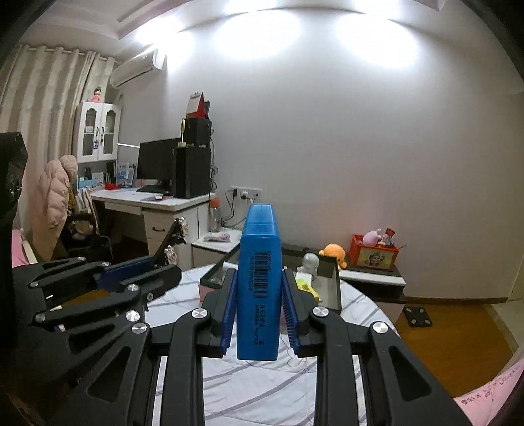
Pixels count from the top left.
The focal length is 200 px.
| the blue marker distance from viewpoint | 105 millimetres |
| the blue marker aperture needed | 23 millimetres |
